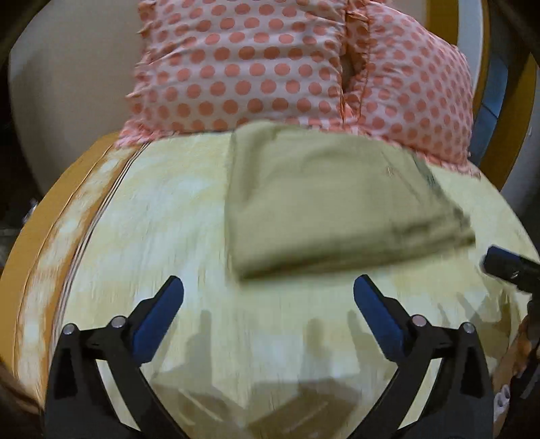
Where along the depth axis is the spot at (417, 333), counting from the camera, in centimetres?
Around 5.5 centimetres.

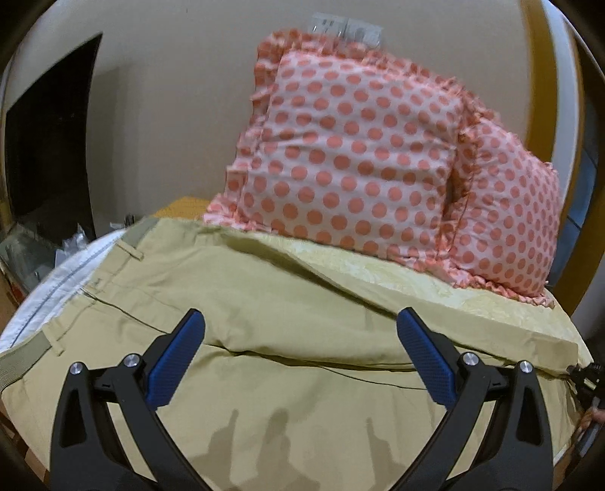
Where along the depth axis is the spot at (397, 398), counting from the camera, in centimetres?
Around 17.5 centimetres.

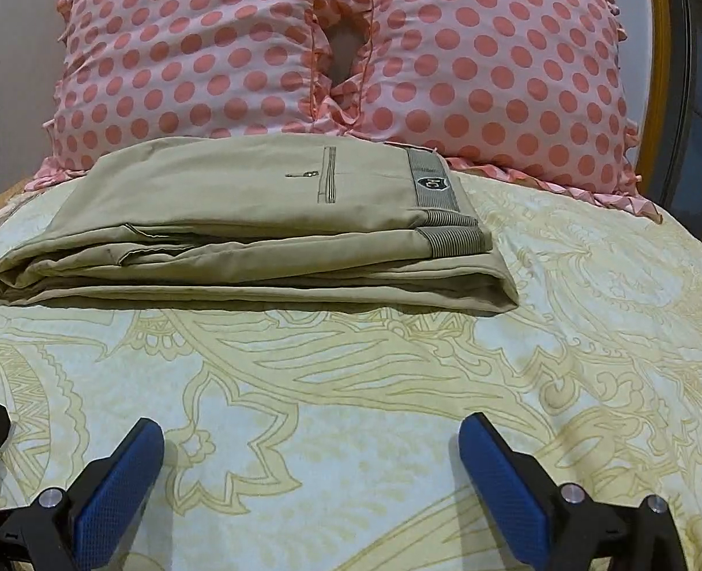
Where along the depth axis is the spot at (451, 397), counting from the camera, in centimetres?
Around 12.3 centimetres.

